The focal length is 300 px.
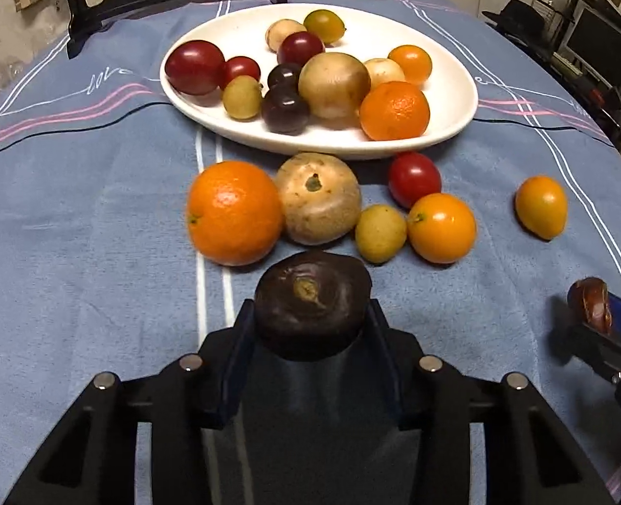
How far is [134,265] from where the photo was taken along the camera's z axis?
0.441ft

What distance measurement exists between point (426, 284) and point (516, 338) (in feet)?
0.199

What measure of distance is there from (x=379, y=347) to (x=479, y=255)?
98 millimetres

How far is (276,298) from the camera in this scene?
0.111 metres

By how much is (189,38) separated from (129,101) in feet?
0.271

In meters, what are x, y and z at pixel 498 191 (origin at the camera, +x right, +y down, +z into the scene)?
(0.130, -0.040, 0.175)

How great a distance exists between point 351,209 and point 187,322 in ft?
0.294

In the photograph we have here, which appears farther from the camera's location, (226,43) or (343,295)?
(226,43)

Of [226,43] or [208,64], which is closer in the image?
[208,64]

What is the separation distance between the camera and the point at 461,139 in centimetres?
19.7

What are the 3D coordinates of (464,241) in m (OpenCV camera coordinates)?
(0.072, -0.004, 0.128)

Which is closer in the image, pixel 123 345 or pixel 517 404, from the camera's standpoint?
pixel 517 404

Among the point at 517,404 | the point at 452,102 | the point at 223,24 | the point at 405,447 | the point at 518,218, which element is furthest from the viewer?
the point at 223,24

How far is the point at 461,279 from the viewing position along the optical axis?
0.470 feet

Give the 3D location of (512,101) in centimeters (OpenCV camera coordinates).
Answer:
(21.5, -15.5, 23.6)

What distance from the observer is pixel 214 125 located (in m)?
0.140

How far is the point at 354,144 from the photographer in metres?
0.138

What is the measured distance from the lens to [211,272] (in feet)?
0.449

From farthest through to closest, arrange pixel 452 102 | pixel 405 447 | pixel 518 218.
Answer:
pixel 452 102
pixel 518 218
pixel 405 447

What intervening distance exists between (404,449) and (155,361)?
113 mm

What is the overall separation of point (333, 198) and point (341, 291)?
43 millimetres

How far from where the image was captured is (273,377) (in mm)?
117

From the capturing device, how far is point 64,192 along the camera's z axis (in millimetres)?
151
